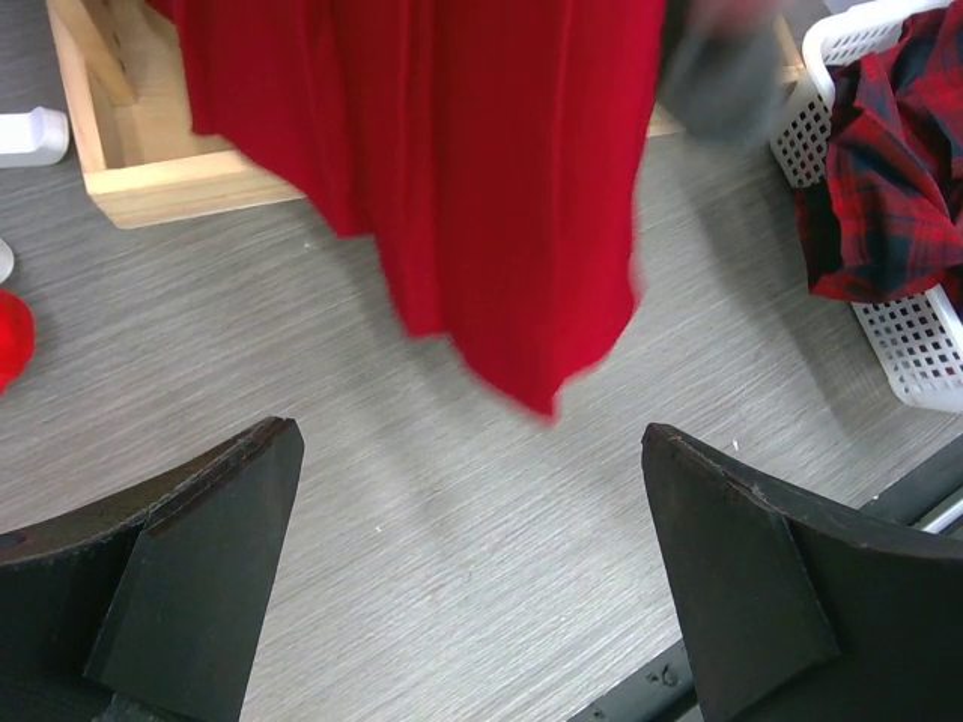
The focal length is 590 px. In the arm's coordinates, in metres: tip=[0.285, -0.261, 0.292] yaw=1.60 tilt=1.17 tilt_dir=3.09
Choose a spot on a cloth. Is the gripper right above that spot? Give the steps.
Cloth: at (880, 226)
Spot straight below the gripper: (395, 498)
Offset right in the picture ~ 0.309 m
Offset up in the picture ~ 0.174 m
Picture right, in the arm's axes = (cos(yaw), sin(yaw)) = (cos(1.60), sin(1.60)) = (-0.029, 1.000)
Picture up, in the arm's axes = (-sin(yaw), cos(yaw)) = (-1.000, -0.029)
Move = offset right * picture right + offset up * picture up = 0.309 * (-0.029, 1.000) + 0.174 * (-1.000, -0.029) = (-0.183, 0.304) m
New position = tip + move = (0.285, -0.261) + (-0.183, 0.304) = (0.102, 0.043) m
Distance to move = sqrt((-0.183)**2 + 0.304**2) = 0.355 m
Lined up (within 0.02 m)? 0.355 >= 0.02, so no
